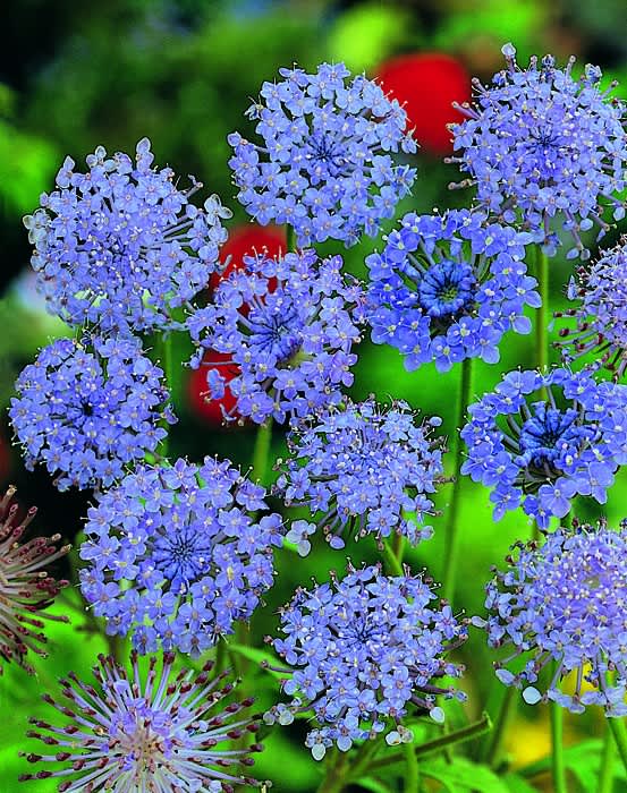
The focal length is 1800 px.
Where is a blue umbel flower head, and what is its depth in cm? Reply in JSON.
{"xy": [323, 156], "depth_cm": 50.5}
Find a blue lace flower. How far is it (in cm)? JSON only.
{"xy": [146, 732], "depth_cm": 45.4}
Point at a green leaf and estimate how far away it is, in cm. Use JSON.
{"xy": [256, 657], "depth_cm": 51.5}
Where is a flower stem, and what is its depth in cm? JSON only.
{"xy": [456, 483], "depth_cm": 49.9}
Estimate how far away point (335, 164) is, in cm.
50.4
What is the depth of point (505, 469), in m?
0.463
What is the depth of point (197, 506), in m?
0.464
